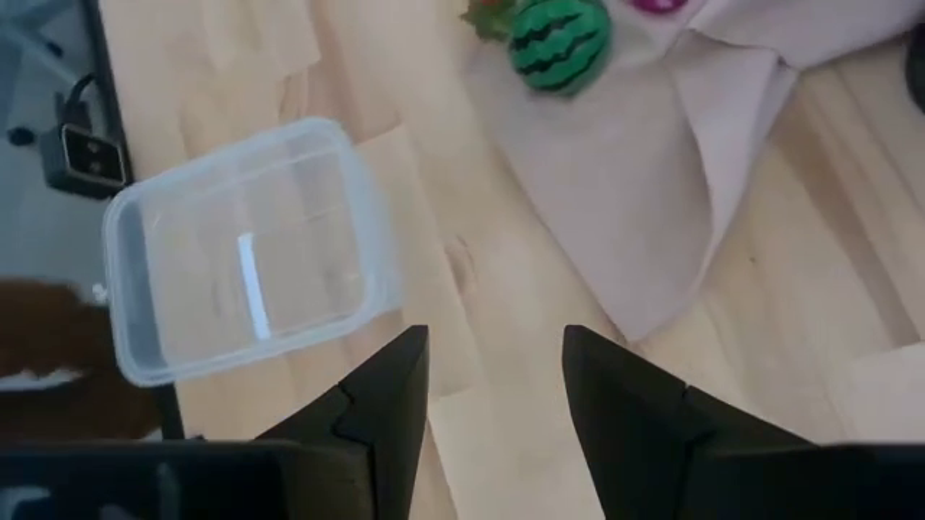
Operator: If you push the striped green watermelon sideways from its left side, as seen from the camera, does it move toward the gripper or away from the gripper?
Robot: away from the gripper
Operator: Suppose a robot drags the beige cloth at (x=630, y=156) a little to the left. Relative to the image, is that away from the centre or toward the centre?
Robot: toward the centre
